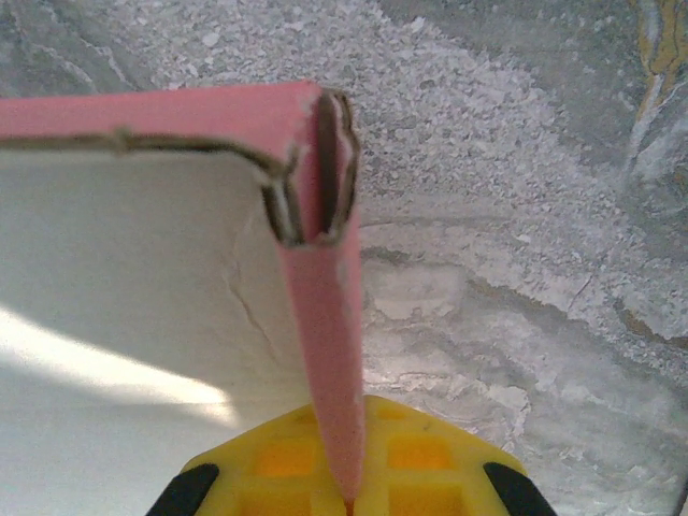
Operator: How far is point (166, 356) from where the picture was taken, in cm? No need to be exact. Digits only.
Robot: 11
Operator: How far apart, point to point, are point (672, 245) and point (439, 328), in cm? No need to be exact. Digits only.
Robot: 7
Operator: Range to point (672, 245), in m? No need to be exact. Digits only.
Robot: 0.11
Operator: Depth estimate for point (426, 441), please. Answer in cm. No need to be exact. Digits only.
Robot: 7
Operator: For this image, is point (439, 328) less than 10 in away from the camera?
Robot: yes
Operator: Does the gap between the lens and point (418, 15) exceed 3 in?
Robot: yes
